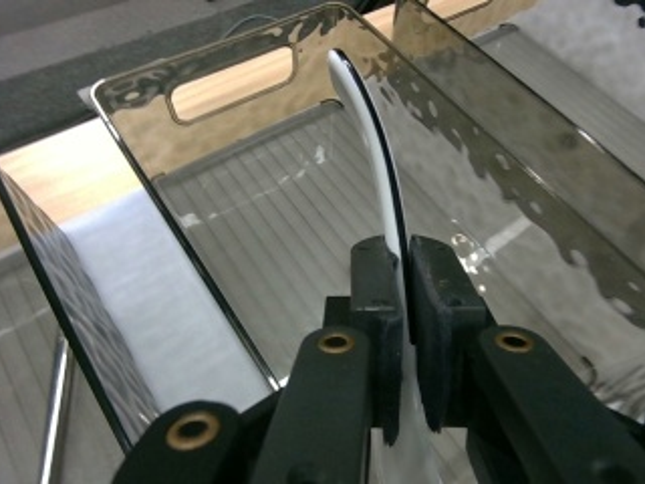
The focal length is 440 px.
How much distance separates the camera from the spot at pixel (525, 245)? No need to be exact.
Approx. 0.23 m.
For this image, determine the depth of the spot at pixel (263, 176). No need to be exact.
Approx. 0.29 m.
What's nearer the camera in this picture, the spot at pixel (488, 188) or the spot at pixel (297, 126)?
The spot at pixel (488, 188).
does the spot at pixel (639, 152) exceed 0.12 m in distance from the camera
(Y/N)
Y.
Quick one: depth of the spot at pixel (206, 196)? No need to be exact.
Approx. 0.28 m.
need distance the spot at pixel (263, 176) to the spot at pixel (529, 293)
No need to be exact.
Approx. 0.18 m.
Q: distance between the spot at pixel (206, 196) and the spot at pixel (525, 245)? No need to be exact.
Approx. 0.19 m.
